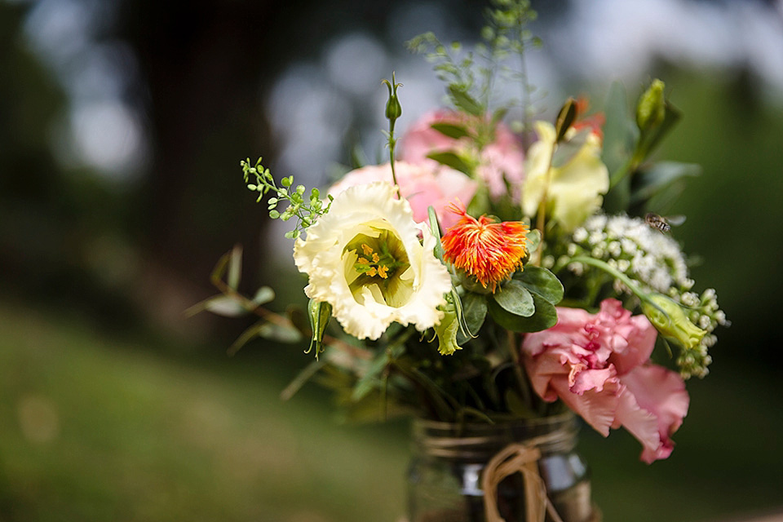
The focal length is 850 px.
Q1. Estimate the green foliage sprig at column 285, row 195's real width, not how big it looks in the image. Answer in cm.
A1. 1.8 cm

Q2. I'd like to know the width of the cream white lisianthus flower at column 373, row 263. Answer in cm.
A2. 5.8 cm

Q3. wondering how long the jar rim is
Answer in cm.
A3. 8.0 cm

